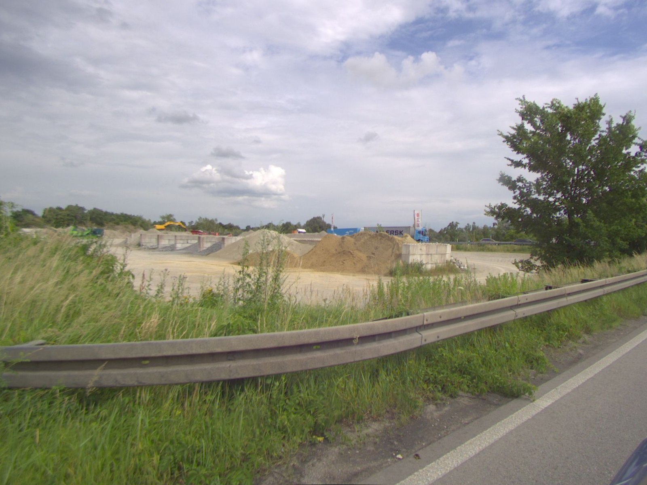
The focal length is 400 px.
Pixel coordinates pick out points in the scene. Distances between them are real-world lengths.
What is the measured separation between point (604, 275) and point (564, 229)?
28.2 ft

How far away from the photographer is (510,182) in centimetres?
1812

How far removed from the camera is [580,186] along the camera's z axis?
16.0m

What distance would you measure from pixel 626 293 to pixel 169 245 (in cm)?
6970

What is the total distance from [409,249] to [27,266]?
29.2m

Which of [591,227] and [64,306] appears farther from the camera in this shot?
[591,227]

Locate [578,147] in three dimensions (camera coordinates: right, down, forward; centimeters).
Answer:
(973, -350, 1495)

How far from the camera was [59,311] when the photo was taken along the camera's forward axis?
4.42 meters

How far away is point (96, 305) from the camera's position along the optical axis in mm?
4985

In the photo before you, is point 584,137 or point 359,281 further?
point 359,281

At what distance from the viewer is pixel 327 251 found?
39166 millimetres

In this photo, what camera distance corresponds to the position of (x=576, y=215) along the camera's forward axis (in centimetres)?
1553

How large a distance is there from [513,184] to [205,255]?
42.1m

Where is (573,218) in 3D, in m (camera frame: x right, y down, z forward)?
(10.76, -1.01, 16.91)

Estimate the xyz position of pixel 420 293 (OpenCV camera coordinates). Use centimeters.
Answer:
(198, 100, 812)

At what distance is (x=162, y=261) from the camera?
41.9 m

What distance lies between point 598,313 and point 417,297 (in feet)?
10.6

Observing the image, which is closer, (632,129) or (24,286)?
(24,286)

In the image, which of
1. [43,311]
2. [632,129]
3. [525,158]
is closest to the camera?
[43,311]

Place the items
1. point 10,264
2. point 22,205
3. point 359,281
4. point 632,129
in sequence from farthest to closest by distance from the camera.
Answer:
point 359,281 > point 632,129 > point 22,205 > point 10,264

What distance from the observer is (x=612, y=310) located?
25.1ft

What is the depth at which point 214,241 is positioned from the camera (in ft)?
199

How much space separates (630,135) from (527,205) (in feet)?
14.3
